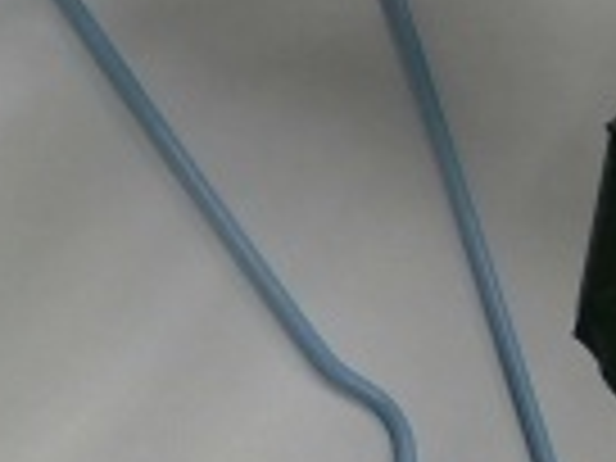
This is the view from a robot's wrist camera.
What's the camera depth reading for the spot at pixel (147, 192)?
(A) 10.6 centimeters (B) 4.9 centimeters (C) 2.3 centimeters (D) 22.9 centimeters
(D) 22.9 centimeters
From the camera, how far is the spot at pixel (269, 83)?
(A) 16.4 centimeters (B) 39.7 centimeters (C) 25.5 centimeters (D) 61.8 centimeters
(C) 25.5 centimeters
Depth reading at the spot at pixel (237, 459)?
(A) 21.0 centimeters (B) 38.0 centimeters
(A) 21.0 centimeters
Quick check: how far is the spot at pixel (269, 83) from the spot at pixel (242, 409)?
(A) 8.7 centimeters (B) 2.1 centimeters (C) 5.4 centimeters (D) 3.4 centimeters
(A) 8.7 centimeters
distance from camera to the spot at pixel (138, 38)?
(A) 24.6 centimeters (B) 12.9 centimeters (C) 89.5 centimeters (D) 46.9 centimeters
(A) 24.6 centimeters
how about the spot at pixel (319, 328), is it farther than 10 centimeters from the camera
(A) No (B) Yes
(B) Yes
